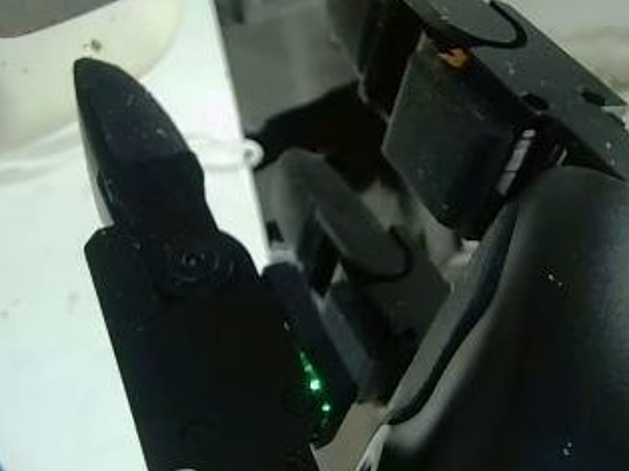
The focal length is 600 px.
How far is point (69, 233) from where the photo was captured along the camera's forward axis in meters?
0.355

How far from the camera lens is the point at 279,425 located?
71mm

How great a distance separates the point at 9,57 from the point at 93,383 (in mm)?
263

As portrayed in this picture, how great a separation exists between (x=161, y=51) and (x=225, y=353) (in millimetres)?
121

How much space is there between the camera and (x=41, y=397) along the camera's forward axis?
31.0 centimetres

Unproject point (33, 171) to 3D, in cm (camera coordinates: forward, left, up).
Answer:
(34.2, 15.1, 3.3)

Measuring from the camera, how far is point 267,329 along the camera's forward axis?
0.078m

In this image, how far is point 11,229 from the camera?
0.320 meters

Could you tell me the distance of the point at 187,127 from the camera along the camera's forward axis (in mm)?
497

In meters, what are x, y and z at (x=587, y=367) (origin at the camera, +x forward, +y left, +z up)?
(0.056, -0.027, -0.013)

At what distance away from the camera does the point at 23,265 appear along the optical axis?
0.321 m

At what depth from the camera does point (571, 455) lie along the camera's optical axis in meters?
0.051

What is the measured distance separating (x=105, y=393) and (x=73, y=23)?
26.2 cm

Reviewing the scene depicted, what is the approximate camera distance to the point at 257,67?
2.803m

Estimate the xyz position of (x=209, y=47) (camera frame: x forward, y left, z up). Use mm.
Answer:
(560, 91, 164)

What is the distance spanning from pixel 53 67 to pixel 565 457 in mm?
122

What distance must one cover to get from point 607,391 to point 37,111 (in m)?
0.116
